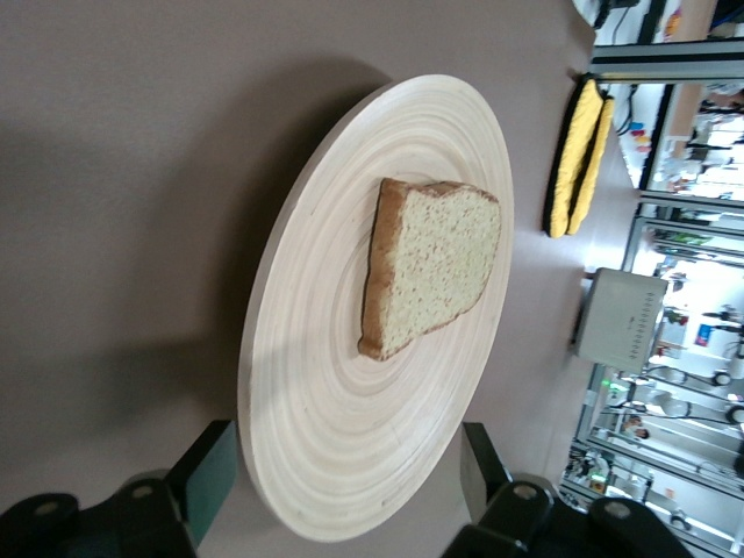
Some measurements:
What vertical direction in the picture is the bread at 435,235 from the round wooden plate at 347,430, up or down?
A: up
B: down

A: up

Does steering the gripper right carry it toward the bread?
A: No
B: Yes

B: Yes

